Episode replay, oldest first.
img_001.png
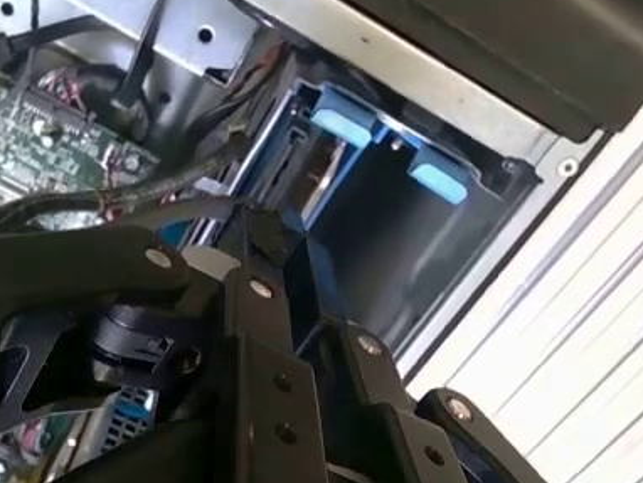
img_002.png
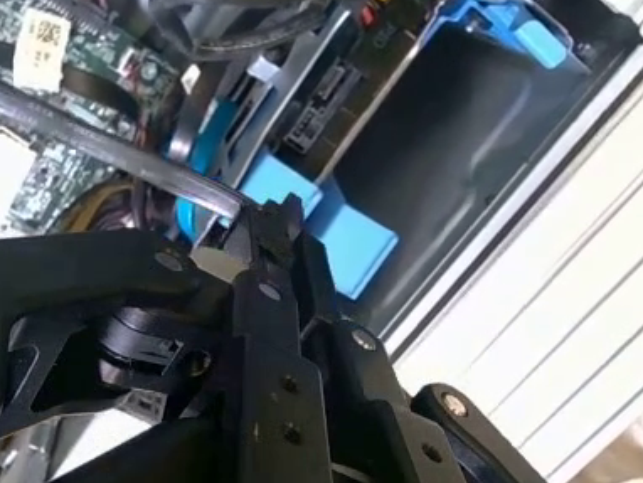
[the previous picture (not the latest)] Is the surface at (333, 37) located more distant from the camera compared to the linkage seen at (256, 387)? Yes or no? yes
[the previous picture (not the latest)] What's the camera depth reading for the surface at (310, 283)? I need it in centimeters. It's roughly 14.1 centimeters from the lens.
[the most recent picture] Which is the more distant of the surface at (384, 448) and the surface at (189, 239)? The surface at (189, 239), it's more distant.
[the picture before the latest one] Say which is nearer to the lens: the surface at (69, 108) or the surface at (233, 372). The surface at (233, 372), it seems.
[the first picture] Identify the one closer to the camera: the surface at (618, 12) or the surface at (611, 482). That's the surface at (618, 12).
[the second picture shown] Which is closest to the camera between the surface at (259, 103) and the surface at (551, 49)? Looks like the surface at (551, 49).
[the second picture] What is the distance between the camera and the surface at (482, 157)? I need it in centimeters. 23.7 centimeters or so.
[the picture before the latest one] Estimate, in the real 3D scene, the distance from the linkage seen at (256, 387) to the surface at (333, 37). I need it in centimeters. That's roughly 10.1 centimeters.
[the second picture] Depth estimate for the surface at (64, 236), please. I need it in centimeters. About 9.9 centimeters.
